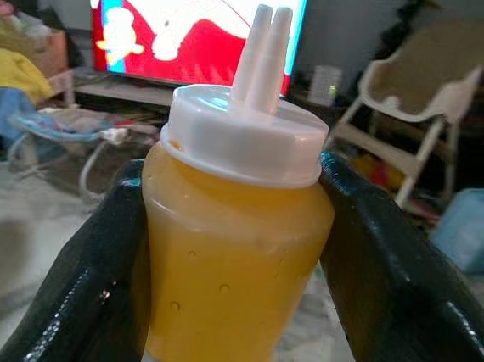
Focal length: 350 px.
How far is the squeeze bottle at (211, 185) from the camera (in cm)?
7.0
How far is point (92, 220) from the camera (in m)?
0.067
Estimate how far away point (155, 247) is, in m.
0.068
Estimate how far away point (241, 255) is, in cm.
6.4
